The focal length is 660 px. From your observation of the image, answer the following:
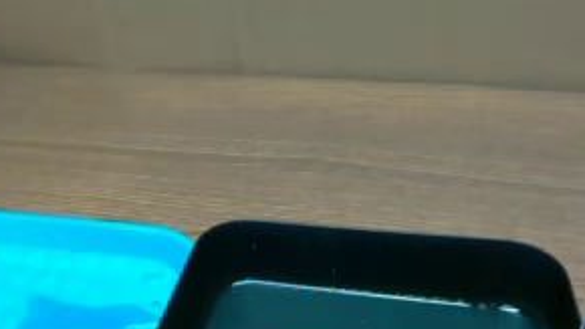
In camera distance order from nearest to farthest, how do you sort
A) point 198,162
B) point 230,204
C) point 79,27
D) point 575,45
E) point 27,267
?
1. point 27,267
2. point 230,204
3. point 198,162
4. point 575,45
5. point 79,27

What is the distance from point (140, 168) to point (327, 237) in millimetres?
198

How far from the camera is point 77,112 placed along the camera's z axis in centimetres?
58.9

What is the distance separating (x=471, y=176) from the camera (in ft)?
1.575

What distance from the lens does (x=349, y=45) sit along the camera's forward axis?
61.6 cm

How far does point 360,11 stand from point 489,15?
4.46 inches

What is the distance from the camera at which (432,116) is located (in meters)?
0.564

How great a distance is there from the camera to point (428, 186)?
47.1 cm

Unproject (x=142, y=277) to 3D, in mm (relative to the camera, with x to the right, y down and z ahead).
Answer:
(-88, 65, 387)

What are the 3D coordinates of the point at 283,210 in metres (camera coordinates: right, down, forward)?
(-0.007, 0.030, 0.450)

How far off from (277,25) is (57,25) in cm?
23.5

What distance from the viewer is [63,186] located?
48.1cm

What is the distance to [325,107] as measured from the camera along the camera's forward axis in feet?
1.904

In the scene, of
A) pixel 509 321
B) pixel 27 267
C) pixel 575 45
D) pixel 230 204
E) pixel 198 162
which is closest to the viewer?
pixel 509 321

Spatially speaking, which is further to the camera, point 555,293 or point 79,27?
point 79,27

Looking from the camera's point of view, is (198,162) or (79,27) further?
(79,27)

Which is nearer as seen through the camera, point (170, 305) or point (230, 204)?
point (170, 305)

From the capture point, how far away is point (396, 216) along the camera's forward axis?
440 mm

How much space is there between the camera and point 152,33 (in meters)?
0.645

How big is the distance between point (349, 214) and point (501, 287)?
0.386 ft

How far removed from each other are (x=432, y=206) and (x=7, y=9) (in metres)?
0.487

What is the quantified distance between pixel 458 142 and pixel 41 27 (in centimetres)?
43.9

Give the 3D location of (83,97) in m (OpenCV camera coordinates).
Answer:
(-0.200, -0.064, 0.615)
